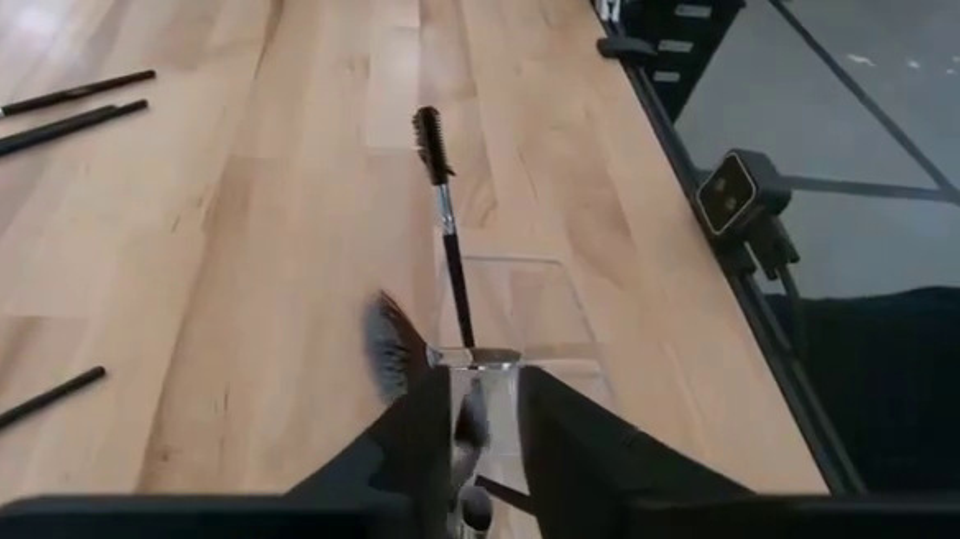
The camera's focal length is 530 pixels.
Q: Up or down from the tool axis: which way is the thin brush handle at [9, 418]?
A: down
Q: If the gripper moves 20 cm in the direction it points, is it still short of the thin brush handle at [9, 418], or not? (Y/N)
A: N
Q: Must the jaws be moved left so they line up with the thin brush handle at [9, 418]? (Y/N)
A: Y
